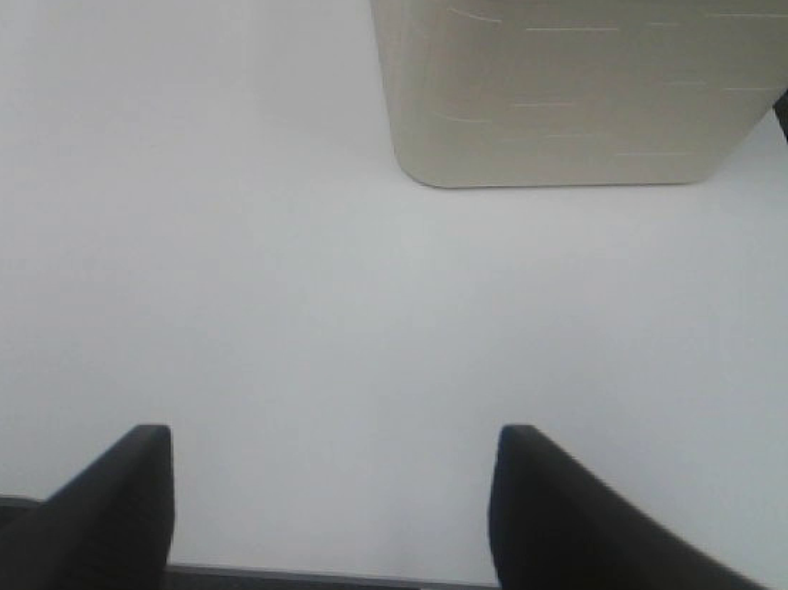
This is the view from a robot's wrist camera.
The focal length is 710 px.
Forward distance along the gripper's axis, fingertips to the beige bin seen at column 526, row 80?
about 11.2 in

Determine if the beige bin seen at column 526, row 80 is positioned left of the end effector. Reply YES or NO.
NO

